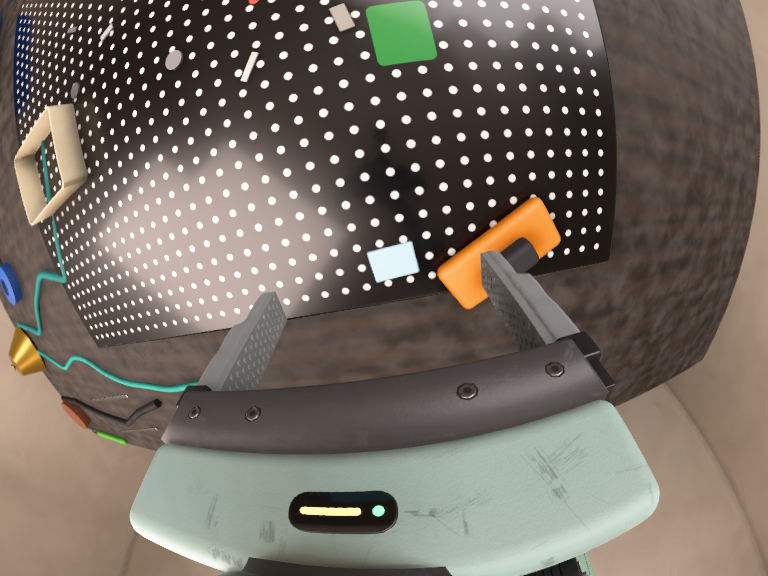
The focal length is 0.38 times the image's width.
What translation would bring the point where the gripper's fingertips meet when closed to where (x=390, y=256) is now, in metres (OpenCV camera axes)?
(0.010, -0.031, 0.127)

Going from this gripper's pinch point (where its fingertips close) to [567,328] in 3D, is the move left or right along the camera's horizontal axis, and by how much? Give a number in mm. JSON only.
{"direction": "right", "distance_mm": 63}

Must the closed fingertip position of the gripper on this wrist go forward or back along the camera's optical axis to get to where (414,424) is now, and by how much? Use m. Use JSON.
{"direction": "back", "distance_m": 0.100}

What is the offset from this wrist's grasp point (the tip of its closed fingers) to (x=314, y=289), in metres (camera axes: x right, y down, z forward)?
(-0.070, 0.002, 0.149)

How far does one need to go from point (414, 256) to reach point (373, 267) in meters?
0.042

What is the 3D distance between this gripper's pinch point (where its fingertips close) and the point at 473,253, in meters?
0.146

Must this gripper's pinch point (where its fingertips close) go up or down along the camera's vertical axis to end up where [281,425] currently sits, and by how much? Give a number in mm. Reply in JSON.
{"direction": "down", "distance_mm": 31}

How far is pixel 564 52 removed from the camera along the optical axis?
176mm

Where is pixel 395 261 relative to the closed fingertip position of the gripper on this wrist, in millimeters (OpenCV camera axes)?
(15, -26, 130)

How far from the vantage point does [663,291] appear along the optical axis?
325mm

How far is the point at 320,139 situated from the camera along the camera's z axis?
22.8 centimetres

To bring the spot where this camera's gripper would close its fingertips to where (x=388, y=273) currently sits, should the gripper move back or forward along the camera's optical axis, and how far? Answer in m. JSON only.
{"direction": "forward", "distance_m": 0.136}

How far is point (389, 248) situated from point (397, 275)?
3.0cm

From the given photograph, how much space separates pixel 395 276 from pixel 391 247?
3.1 centimetres

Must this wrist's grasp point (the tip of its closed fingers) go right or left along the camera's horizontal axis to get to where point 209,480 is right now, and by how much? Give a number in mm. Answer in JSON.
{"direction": "left", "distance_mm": 33}

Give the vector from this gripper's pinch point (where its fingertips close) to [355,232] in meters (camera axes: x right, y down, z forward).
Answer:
(-0.024, -0.053, 0.119)

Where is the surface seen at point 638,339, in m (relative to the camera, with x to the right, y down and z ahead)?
(0.456, 0.092, 0.374)

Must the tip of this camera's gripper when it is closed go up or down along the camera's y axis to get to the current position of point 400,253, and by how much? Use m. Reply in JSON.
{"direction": "up", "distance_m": 0.033}

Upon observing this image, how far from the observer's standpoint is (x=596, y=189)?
244 millimetres

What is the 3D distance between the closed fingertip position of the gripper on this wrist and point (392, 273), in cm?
13.8
